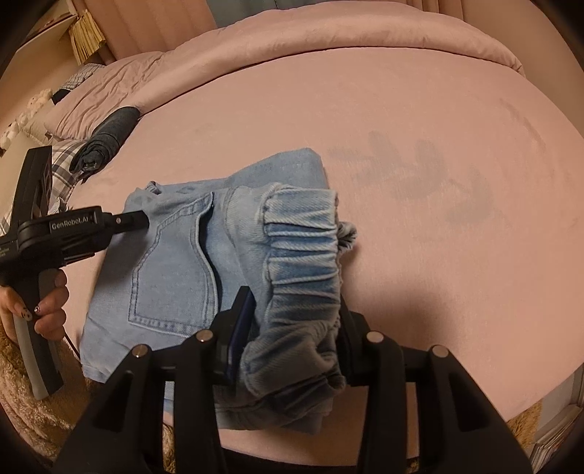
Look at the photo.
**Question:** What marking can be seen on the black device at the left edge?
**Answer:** It has small pale lettering printed on it.

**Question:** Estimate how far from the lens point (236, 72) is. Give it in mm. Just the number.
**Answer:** 429

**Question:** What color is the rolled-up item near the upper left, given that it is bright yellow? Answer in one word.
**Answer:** Black

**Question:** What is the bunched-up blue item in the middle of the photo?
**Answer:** It is a denim garment that looks like a pair of jeans.

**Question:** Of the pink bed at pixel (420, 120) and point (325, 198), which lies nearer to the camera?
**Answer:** point (325, 198)

